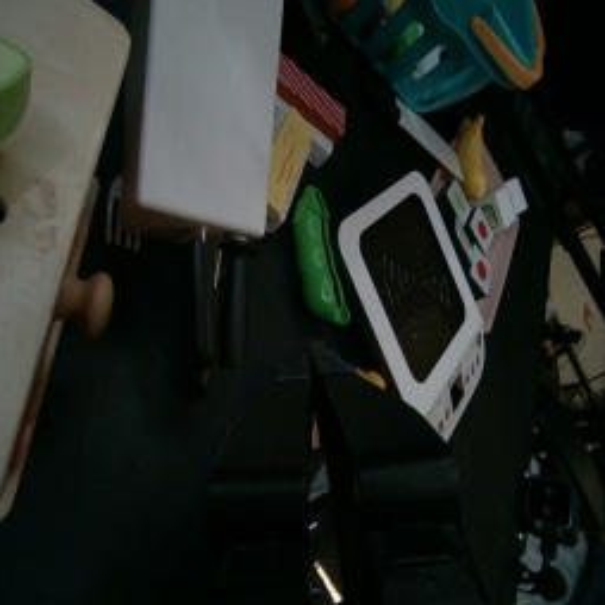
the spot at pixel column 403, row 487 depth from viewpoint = 7.1 centimetres
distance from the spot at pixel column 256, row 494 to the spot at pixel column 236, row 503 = 0.4 centimetres
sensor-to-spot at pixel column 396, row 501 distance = 7.0 centimetres
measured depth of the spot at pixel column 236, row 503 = 6.9 centimetres
